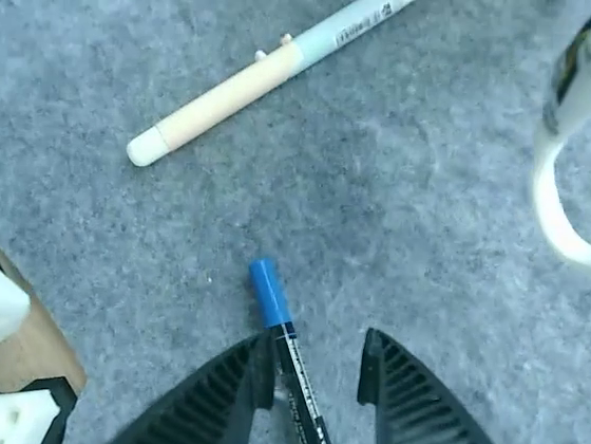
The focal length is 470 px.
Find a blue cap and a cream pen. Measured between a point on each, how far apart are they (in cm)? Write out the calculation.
Blue cap: at (270, 293), depth ≈ 17.4 cm
Cream pen: at (266, 76), depth ≈ 18.9 cm
Gap in the image plane ≈ 8.5 cm
Depth gap = 18.9 − 17.4 = 1.5 cm
Total distance = √(gap in the image plane² + depth gap²) = √(8.5² + 1.5²) = 8.6 cm
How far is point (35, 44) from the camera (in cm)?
20.7
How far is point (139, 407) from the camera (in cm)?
17.6
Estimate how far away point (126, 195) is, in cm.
19.2
